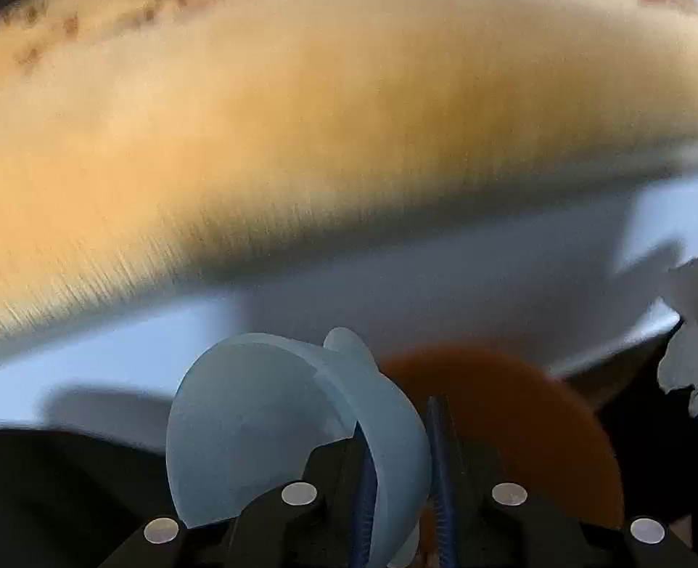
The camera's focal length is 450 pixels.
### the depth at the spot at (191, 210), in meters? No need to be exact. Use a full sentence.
Seen from the camera, the spot at (191, 210) lies at a depth of 0.14 m.

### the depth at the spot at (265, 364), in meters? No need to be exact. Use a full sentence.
Seen from the camera, the spot at (265, 364) lies at a depth of 0.12 m.

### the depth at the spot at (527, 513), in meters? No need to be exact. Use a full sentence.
Seen from the camera, the spot at (527, 513) lies at a depth of 0.07 m.

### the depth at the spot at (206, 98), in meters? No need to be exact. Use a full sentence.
Seen from the camera, the spot at (206, 98) lies at a depth of 0.14 m.

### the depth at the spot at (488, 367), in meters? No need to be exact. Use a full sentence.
Seen from the camera, the spot at (488, 367) lies at a depth of 0.34 m.

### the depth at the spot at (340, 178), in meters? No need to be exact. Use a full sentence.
Seen from the camera, the spot at (340, 178) lies at a depth of 0.15 m.

